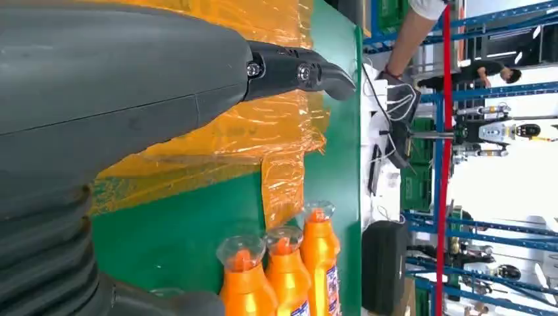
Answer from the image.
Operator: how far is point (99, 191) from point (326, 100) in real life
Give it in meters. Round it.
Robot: 0.49 m
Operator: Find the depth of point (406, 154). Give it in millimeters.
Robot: 1069 mm
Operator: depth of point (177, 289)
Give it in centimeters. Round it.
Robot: 33 cm
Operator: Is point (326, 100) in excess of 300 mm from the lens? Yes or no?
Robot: yes
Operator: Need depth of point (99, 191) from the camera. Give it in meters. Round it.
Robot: 0.26 m
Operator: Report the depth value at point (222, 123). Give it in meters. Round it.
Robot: 0.38 m
